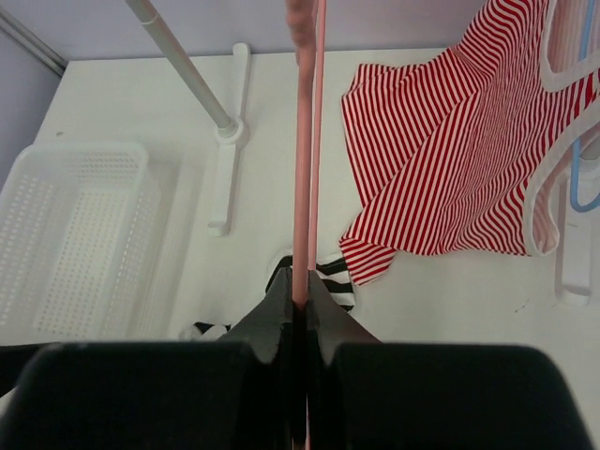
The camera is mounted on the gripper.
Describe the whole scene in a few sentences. A white surface is seen from above, with a white perforated basket on the left and a red and white striped cloth hanging on the right. Dark gripper fingers fill the bottom edge, and a pinkish rod runs up the middle of the view. A black and white striped item lies behind the gripper, near a pale stand with a pole.
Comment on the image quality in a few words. Slightly soft and grainy, with dim, even lighting.
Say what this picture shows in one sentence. It shows a gripper's view of a white surface with a white basket, striped fabrics and a pole on a stand.
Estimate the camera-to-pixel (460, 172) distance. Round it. 49 cm
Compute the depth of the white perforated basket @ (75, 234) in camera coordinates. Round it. 66 cm
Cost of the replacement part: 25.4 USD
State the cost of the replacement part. The replacement part costs 25.4 USD.
